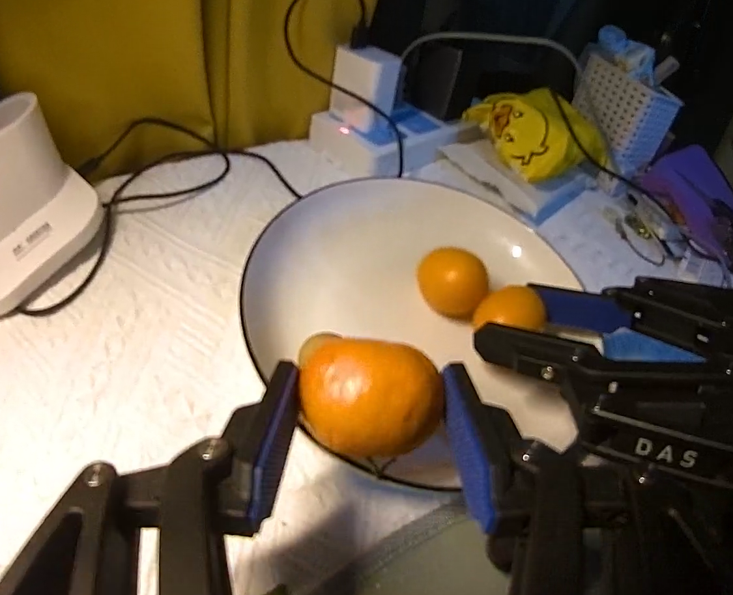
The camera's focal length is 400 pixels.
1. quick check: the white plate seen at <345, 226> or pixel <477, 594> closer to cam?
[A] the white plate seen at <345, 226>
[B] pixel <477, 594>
B
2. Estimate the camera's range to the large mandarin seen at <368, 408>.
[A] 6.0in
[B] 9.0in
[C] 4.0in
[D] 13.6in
C
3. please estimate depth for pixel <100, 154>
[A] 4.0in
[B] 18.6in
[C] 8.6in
C
